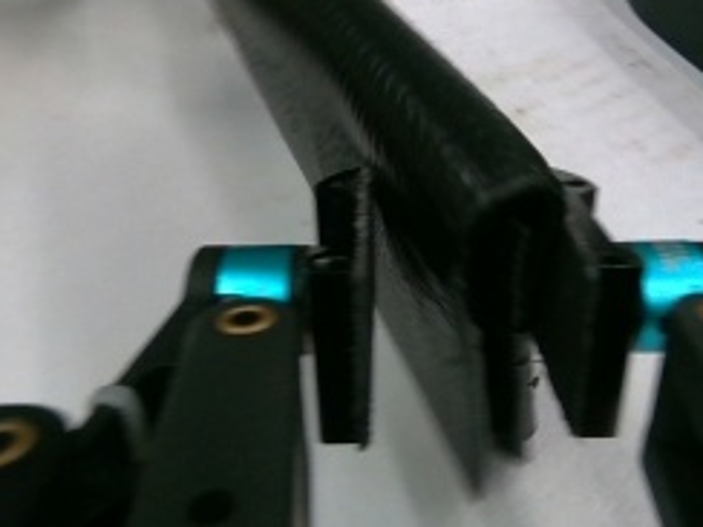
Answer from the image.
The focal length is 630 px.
In this image, the depth of the spot at pixel [33, 82] is roughly 10.7 inches.
Along the camera's viewing axis, the spot at pixel [99, 272] is 7.7 inches out.
The distance from the spot at pixel [87, 73] to the spot at pixel [217, 87] is 2.4 inches.
